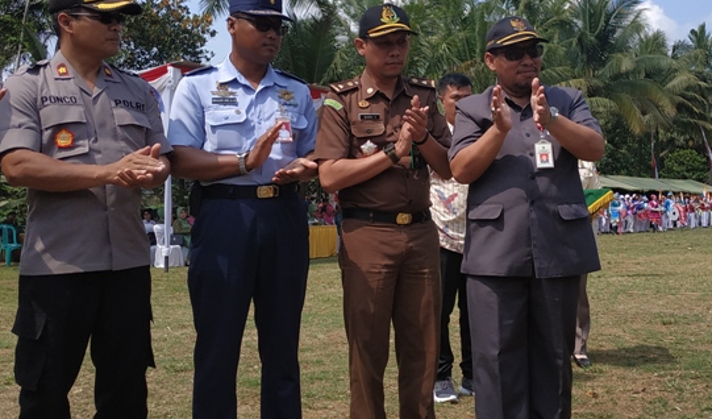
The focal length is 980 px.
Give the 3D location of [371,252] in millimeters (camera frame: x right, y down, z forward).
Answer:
(75, 198, 4516)

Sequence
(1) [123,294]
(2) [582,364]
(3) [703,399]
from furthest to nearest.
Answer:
(2) [582,364], (3) [703,399], (1) [123,294]

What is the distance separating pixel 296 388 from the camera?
4542 millimetres

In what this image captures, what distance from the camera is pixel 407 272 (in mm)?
4582

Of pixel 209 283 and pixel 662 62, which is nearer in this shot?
pixel 209 283

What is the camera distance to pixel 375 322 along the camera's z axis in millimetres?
4519

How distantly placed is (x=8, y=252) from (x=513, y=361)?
2255 cm

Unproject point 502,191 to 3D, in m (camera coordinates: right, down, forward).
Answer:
(0.67, -0.08, 4.46)

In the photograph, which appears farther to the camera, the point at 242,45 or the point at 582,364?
the point at 582,364

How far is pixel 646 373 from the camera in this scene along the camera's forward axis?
706 cm

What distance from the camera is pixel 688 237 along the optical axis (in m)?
30.7

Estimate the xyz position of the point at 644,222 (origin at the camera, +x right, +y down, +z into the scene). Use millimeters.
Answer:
(12368, 528, 41209)

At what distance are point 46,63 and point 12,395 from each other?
11.9ft

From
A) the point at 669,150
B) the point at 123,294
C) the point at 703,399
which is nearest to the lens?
the point at 123,294

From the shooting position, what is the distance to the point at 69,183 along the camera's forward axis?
12.8 ft

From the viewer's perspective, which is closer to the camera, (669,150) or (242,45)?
(242,45)

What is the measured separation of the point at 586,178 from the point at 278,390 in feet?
12.7

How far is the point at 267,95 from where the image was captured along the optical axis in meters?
4.61

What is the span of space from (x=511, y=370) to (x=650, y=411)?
6.19ft

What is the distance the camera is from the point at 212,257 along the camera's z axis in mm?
4360

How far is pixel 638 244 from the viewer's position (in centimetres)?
2744

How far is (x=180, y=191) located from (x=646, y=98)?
2726 cm

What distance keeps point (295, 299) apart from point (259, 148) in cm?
73
